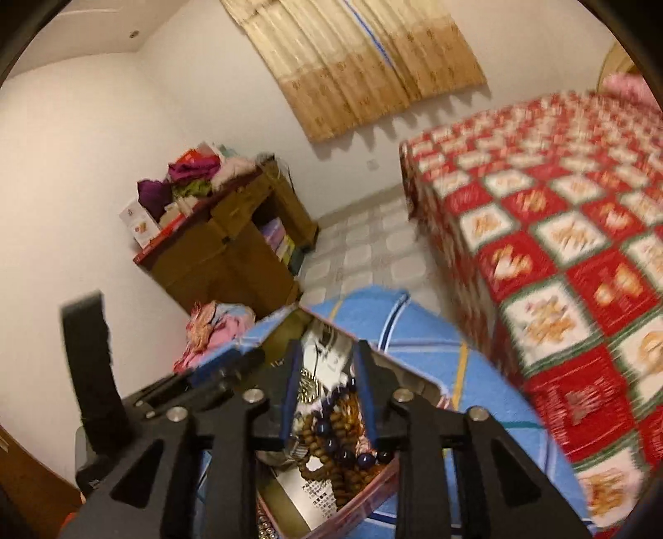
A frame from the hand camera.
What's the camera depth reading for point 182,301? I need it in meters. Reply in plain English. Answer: The camera depth at point 182,301 is 1.33m.
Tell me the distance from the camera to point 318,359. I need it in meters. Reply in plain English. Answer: Relative to the camera, point 318,359 sits at a depth of 0.27m.
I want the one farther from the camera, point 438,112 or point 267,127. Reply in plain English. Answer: Between point 438,112 and point 267,127, the one lying at greater depth is point 267,127.
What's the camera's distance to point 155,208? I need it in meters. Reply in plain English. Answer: From the lens, point 155,208 is about 1.12m away.
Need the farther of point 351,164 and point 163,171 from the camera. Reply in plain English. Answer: Seen from the camera, of point 351,164 and point 163,171 the further one is point 351,164.
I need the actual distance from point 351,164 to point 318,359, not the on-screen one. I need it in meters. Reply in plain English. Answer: The distance separating point 351,164 and point 318,359 is roughly 1.91m.
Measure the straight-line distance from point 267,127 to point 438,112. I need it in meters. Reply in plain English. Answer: As the crow flies, point 267,127 to point 438,112 is 1.35m.
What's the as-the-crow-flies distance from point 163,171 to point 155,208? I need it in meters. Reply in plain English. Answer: The Euclidean distance from point 163,171 to point 155,208 measures 0.59m.
